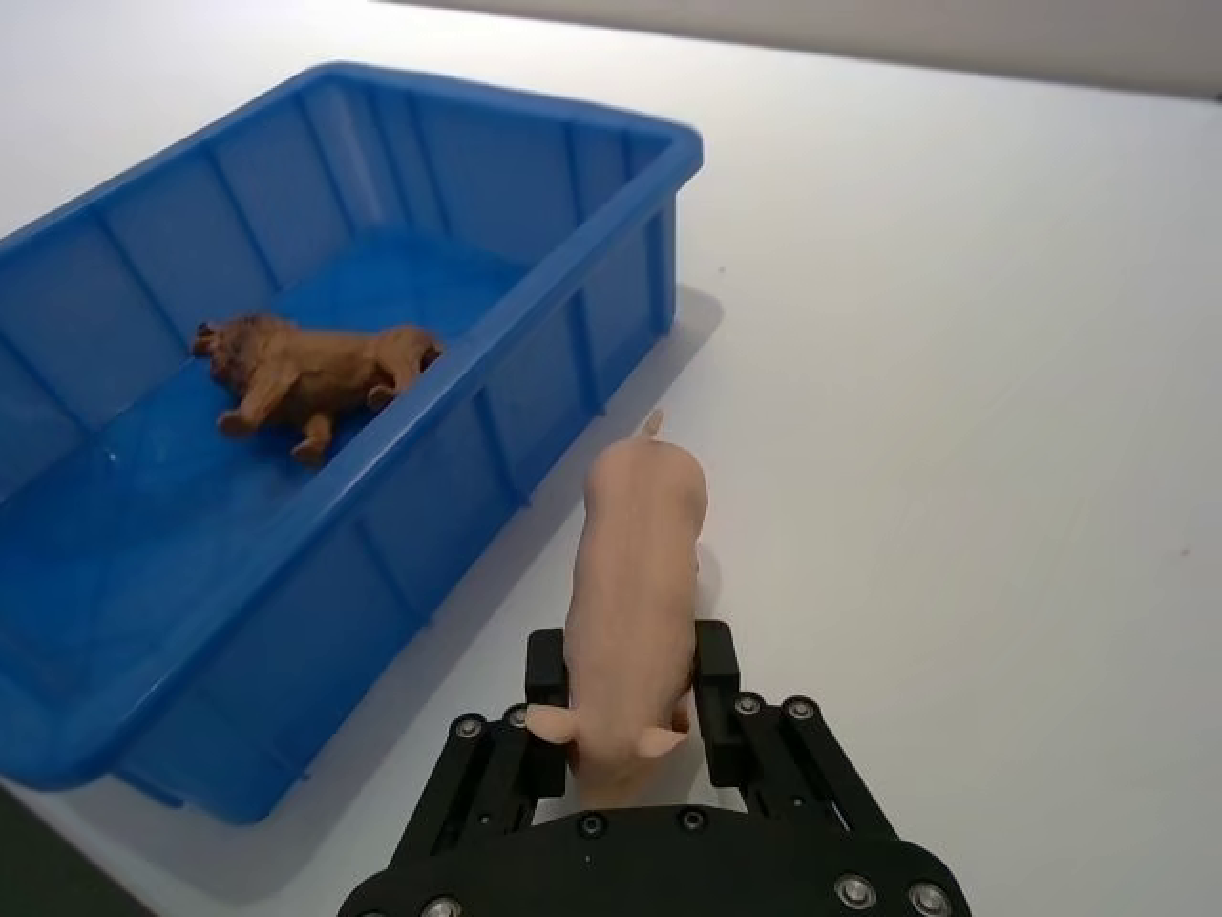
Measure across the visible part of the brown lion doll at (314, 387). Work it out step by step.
Real span: about 4.7 cm
Edge pixels: (308, 463), (319, 330)
Span in pixels = sqrt((319 - 308)^2 + (463 - 330)^2) = 133 px
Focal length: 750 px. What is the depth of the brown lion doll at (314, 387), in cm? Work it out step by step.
Depth = focal length * real span / span in pixels = 750 * 4.7 / 133 = 26.5 cm
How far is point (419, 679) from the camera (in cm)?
20.4
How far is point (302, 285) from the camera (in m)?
0.324
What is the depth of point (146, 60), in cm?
53.4
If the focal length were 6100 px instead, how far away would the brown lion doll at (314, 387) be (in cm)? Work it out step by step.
Depth = focal length * real span / span in pixels = 6100 * 4.7 / 133 = 215.6 cm
